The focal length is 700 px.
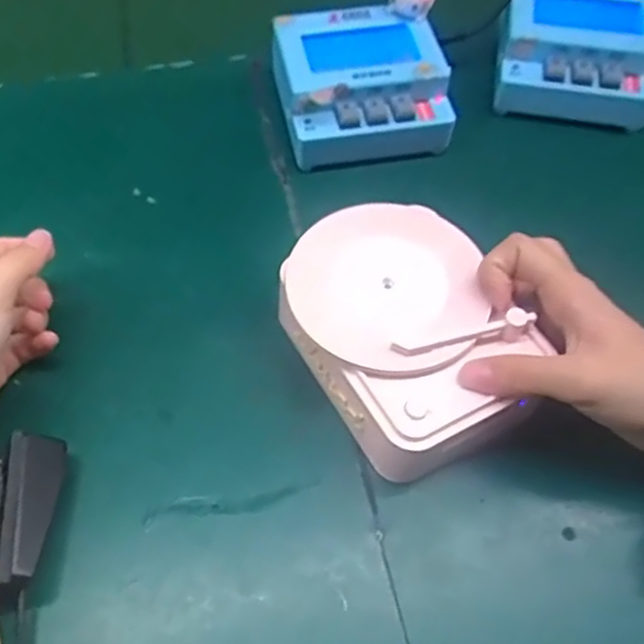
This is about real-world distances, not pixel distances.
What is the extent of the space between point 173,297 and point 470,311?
6.51 inches

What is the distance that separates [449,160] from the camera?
480mm

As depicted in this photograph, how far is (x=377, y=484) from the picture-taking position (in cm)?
34.9

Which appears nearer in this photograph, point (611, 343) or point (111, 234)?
point (611, 343)

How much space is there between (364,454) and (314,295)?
0.09 meters

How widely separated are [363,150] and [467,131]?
0.07 m

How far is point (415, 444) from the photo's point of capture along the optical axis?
0.32 m

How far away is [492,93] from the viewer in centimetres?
48.9

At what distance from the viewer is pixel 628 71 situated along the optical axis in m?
0.47

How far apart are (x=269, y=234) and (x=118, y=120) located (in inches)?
5.56

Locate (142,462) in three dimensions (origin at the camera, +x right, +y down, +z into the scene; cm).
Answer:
(-9.3, 7.3, 35.7)

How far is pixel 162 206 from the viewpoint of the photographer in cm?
44.1

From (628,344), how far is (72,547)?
273 mm

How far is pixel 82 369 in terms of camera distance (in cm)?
37.7

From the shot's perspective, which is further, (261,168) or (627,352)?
(261,168)

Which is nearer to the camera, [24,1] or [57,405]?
[57,405]

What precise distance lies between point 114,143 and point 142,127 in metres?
0.03

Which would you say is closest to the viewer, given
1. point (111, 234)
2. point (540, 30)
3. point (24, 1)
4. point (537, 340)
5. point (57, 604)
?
point (57, 604)

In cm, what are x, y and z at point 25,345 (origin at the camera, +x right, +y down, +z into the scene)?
(-15.7, 1.2, 36.3)

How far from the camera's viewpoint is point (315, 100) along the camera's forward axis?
1.416 feet

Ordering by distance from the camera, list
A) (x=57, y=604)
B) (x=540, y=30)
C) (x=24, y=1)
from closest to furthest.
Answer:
(x=57, y=604) → (x=540, y=30) → (x=24, y=1)

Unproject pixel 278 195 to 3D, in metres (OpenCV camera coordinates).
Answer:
(-0.028, -0.081, 0.453)

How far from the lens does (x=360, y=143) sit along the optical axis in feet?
1.50
